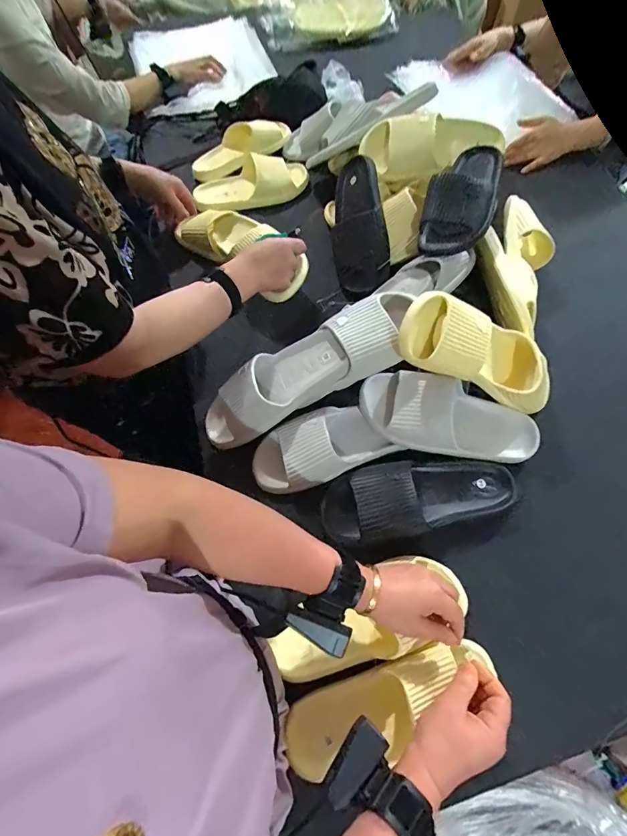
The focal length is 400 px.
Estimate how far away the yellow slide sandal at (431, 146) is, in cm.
74.9
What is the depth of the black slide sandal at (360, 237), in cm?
77.9
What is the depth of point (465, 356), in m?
0.521
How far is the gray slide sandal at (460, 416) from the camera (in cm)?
58.8
